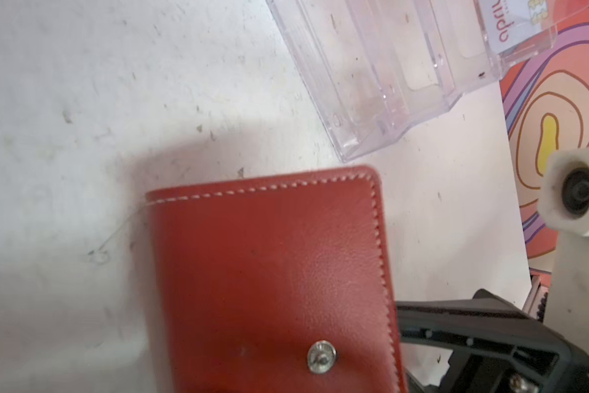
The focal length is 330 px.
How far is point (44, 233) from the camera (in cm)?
8.1
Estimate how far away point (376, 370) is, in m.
0.100
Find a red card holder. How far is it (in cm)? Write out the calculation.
Pixel: (270, 253)
Opposite edges: (172, 373), (398, 343)
Size in the image = √((398 − 172)² + (373 − 343)²) = 228 px
Real size ≈ 6.4 cm
Depth = focal length × real size ÷ size in the image = 330 × 6.4 ÷ 228 = 9.3 cm
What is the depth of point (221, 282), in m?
0.090
